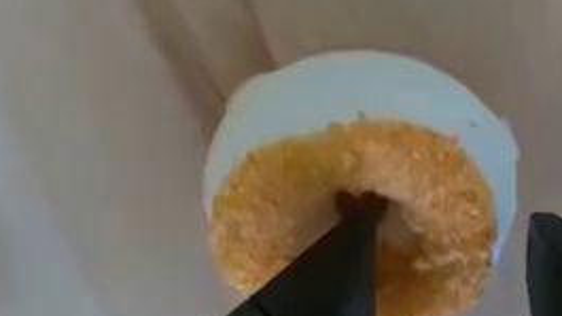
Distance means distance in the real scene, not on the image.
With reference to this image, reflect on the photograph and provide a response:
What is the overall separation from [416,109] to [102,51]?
2.18 inches

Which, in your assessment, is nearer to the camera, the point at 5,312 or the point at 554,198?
the point at 554,198

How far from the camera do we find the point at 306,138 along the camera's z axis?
4.03 inches

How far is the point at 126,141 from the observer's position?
12.7 centimetres

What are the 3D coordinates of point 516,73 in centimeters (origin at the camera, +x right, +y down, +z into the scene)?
(4.1, -1.5, 11.3)

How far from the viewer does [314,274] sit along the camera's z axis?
0.08 m

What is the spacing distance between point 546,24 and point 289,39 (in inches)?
1.73

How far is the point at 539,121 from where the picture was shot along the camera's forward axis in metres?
0.12

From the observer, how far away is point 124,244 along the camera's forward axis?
0.13 metres

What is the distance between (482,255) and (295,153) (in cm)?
3.3

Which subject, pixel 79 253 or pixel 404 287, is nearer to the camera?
pixel 404 287

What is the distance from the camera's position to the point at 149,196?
5.09 inches

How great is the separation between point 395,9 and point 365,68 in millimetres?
15

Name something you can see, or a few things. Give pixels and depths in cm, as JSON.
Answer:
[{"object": "orange mini donut", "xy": [420, 124], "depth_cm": 9.9}]

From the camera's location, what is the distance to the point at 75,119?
12.7cm

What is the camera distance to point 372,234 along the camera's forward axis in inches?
3.75

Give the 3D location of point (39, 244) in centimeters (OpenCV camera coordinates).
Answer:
(-4.3, 1.6, 13.5)

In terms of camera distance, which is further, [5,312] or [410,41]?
[5,312]
